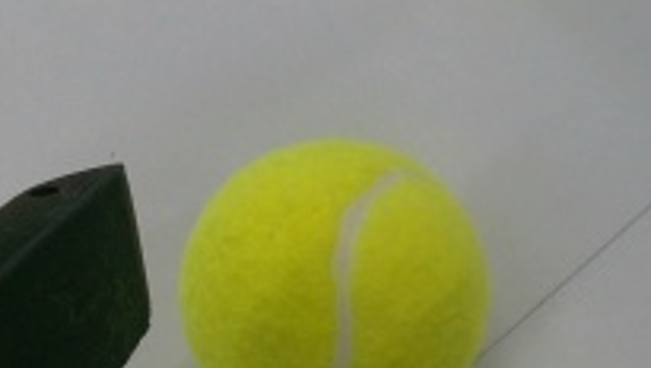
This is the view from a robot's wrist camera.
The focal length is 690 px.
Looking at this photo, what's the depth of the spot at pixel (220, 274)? The spot at pixel (220, 274) sits 0.129 m from the camera.
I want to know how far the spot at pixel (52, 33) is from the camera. The spot at pixel (52, 33) appears at a camera distance of 0.238 m.
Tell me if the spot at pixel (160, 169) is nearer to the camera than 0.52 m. yes
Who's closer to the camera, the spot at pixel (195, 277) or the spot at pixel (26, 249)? Checking the spot at pixel (195, 277) against the spot at pixel (26, 249), the one with less depth is the spot at pixel (26, 249).
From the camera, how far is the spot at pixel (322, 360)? The distance between the camera and the spot at pixel (322, 360) comes out to 0.122 m.
